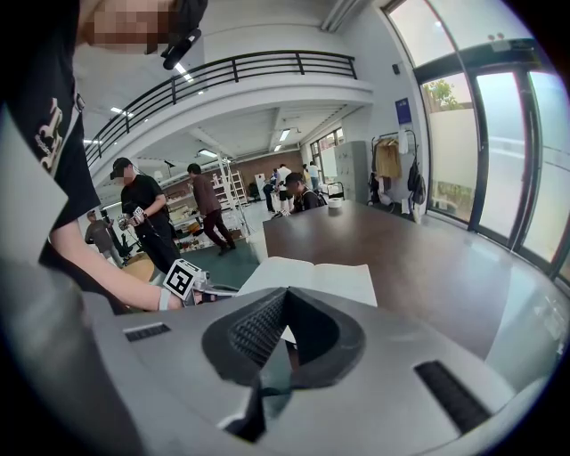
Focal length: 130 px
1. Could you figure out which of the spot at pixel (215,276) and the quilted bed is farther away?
I can't find the quilted bed in this picture.
2. Point to a book.
(329,278)
